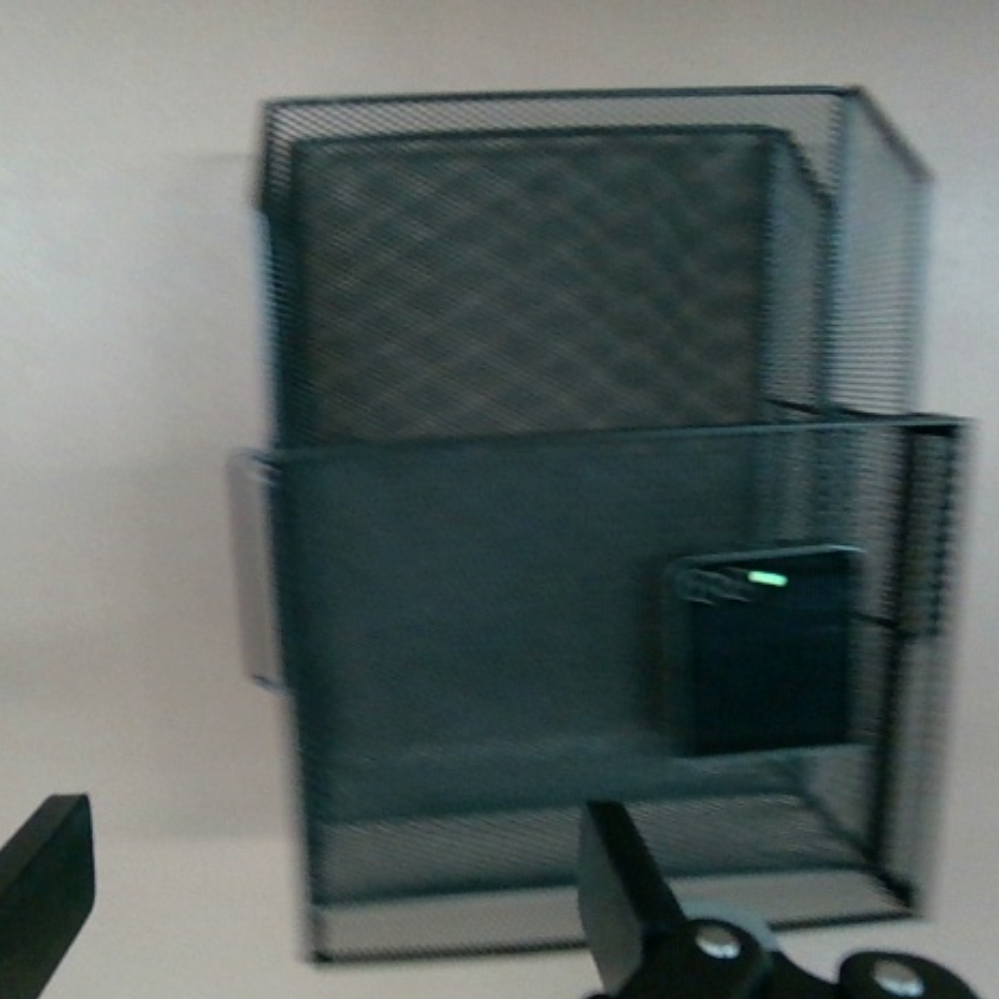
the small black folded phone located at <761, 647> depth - 31 centimetres
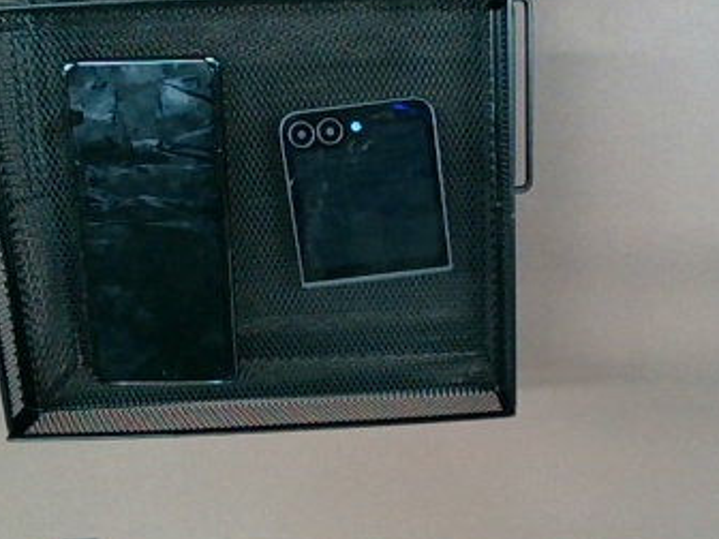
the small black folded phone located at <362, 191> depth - 39 centimetres
